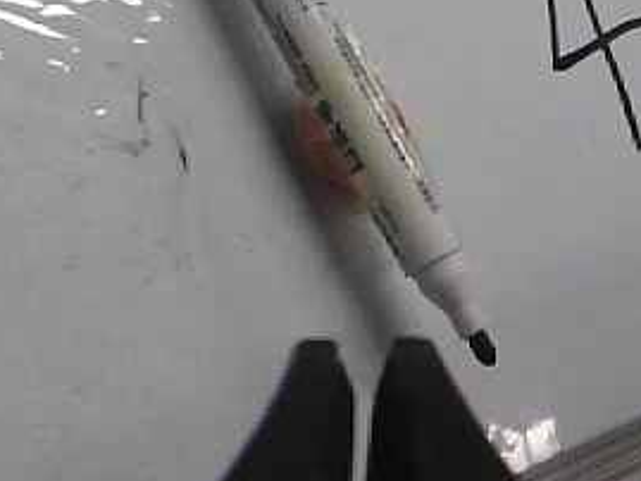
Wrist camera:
Determine the distance from point (67,132) to point (561,248).
A) 47.8 cm
B) 91.0 cm
C) 13.2 cm
D) 25.1 cm
C
How far off is point (403,446) from whoever took this picture?
A) 22.7 cm
B) 6.0 cm
C) 14.6 cm
D) 9.4 cm
D
Can you estimate how far point (313,201) is from point (527,415)?
A) 10.7 cm
B) 7.3 cm
B
